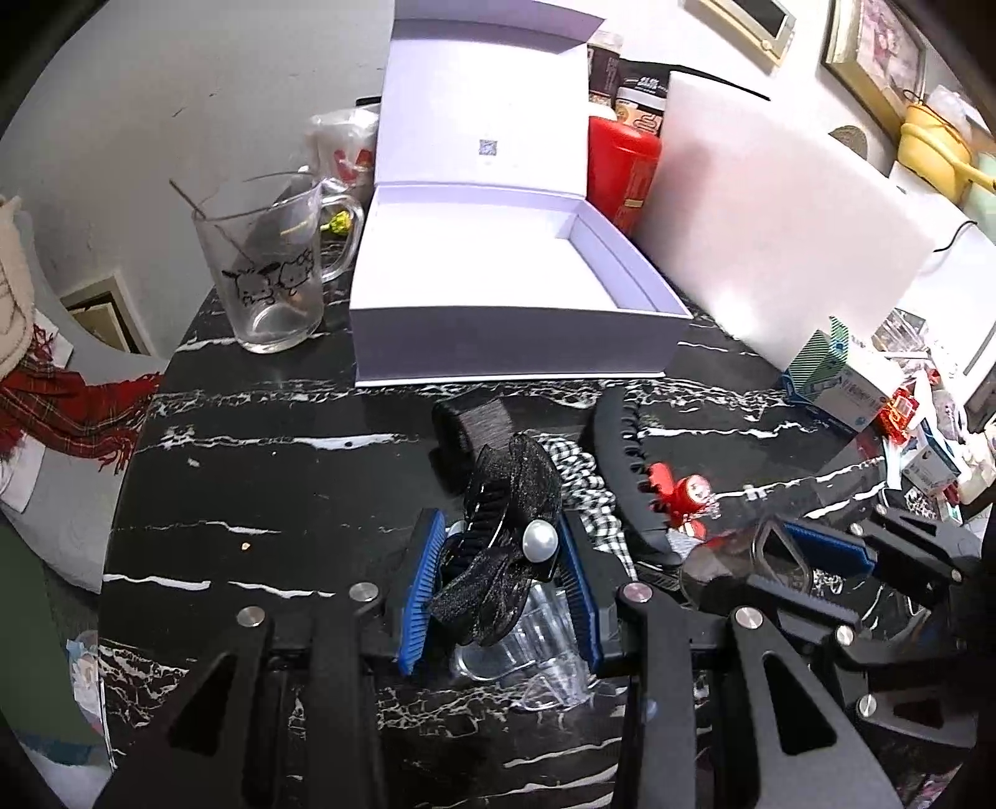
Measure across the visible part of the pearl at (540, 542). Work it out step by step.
Physical span ≈ 1.2 cm
Edge pixels: (540, 519), (540, 562)
Apparent span = 562 − 519 = 43 px
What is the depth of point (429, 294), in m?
0.296
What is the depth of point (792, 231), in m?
0.243
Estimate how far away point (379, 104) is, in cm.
27.9
